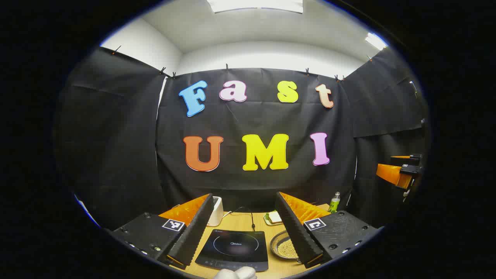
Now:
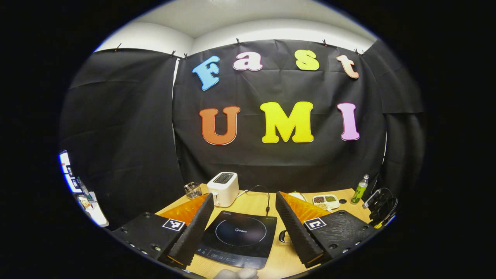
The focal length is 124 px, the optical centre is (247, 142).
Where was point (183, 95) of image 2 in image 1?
[168, 118]
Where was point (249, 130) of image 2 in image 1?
[231, 159]
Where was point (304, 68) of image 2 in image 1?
[284, 100]
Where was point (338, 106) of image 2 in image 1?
[311, 136]
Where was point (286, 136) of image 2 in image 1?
[264, 164]
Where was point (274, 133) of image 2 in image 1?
[253, 162]
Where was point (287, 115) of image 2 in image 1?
[266, 146]
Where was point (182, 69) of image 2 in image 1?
[168, 89]
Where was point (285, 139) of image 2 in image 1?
[263, 167]
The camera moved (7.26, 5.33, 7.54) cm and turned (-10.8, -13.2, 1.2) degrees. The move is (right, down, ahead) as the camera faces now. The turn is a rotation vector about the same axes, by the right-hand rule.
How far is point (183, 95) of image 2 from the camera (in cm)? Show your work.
In image 1: (168, 118)
Lens distortion: too large to triangulate
Depth ≈ 84.7 cm
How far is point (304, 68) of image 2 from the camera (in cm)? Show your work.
In image 1: (284, 100)
Lens distortion: too large to triangulate
Depth ≈ 64.8 cm
